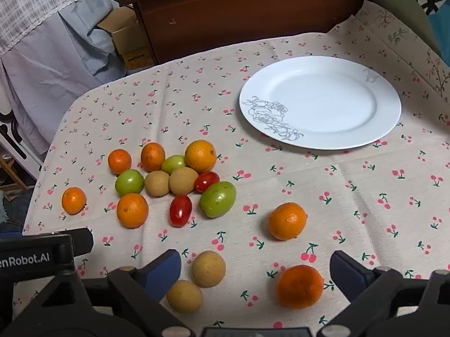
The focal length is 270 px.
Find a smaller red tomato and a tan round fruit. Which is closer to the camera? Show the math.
Smaller red tomato: pixel (205, 179), depth ~ 25.4 cm
Tan round fruit: pixel (209, 264), depth ~ 19.5 cm
Comparison: 19.5 < 25.4
Answer: tan round fruit
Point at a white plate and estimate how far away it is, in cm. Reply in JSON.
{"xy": [313, 102], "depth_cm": 32.6}
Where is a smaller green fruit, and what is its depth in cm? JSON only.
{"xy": [175, 161], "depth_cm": 27.2}
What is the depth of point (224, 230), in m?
0.238
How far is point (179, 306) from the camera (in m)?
0.183
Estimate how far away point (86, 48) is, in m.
0.535
